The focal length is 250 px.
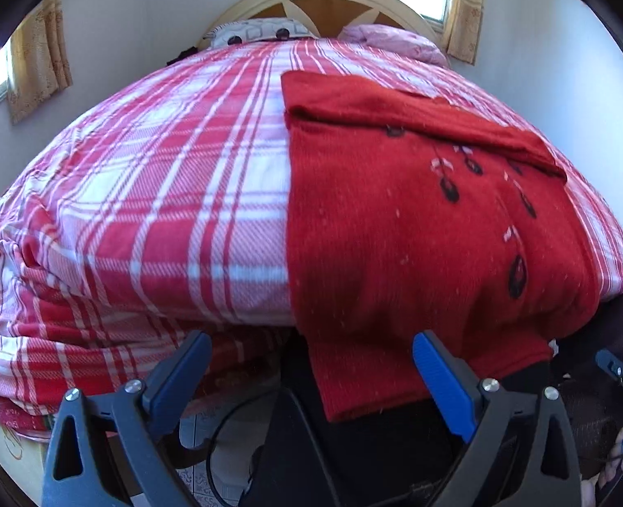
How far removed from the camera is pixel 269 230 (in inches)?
5.50

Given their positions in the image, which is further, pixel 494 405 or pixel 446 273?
pixel 446 273

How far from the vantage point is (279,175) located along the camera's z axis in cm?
16.7

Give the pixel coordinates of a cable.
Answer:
[320,459]

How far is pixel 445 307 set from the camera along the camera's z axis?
0.130 metres

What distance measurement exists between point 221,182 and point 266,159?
0.039 metres

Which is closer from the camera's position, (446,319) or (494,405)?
(494,405)

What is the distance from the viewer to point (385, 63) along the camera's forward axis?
25.20 inches

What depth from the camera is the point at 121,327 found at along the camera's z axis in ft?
0.474

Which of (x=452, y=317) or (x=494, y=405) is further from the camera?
(x=452, y=317)

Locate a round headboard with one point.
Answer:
[317,1]

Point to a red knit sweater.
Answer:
(400,228)

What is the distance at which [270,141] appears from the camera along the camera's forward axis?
0.196 metres

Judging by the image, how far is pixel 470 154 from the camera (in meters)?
0.212

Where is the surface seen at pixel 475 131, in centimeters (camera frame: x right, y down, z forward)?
(19.5, -14.7, 22.6)

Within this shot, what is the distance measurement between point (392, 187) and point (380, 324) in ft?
0.278

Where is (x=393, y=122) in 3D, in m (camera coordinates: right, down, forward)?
(0.080, -0.129, 0.213)

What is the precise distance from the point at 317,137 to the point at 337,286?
125 millimetres

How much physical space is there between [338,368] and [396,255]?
0.273 ft

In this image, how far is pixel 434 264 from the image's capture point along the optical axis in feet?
0.432
